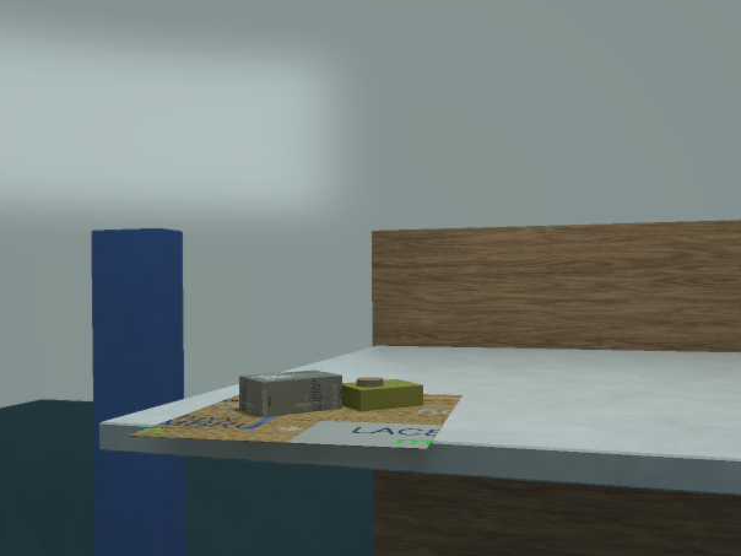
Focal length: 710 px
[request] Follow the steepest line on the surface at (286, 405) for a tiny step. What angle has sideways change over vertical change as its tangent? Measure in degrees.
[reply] 0°.
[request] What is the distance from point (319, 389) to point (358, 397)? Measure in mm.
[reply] 43 mm.
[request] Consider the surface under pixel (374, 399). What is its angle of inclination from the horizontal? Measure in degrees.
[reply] 90°.
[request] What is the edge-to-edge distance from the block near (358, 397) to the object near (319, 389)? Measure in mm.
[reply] 9 mm.
